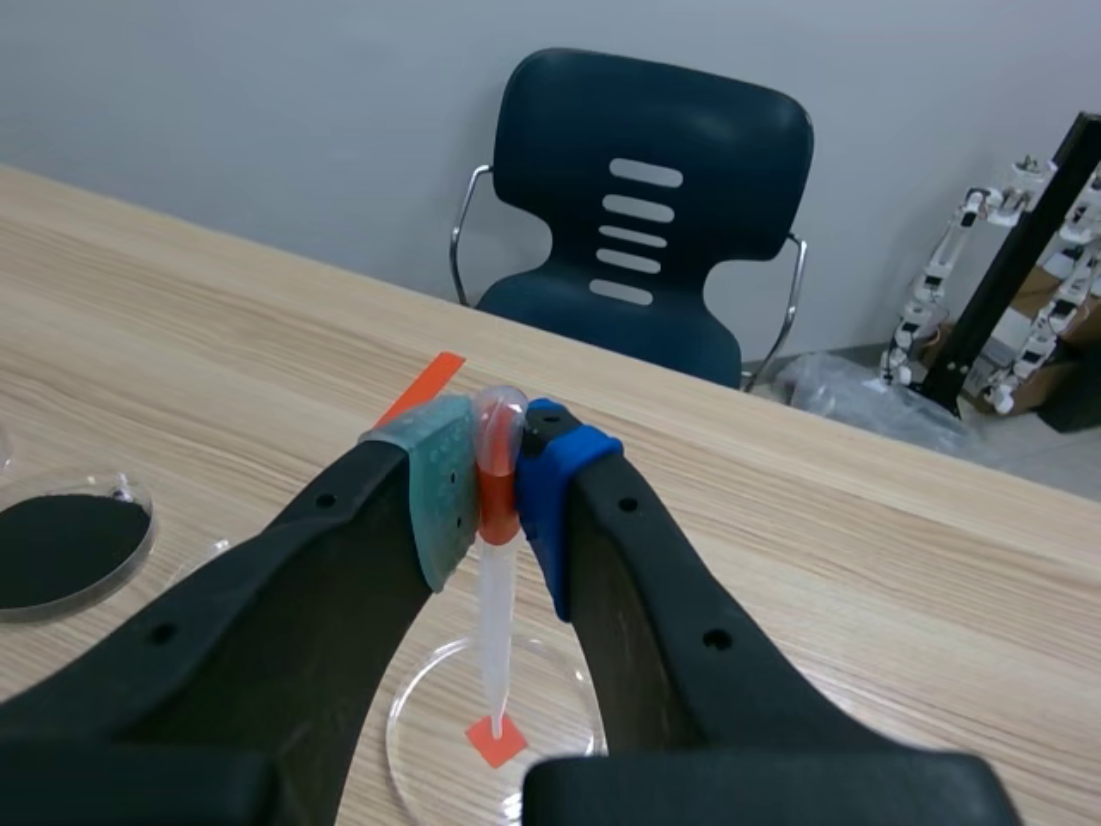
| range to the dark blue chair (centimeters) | 98.6 |
